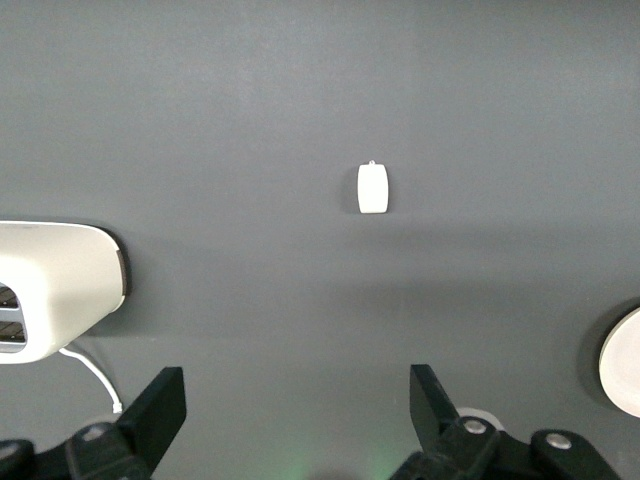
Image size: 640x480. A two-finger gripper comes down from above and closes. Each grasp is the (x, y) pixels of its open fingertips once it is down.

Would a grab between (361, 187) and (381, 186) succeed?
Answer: No

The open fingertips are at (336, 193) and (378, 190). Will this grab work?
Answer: No

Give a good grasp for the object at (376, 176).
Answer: [[350, 188], [393, 186]]

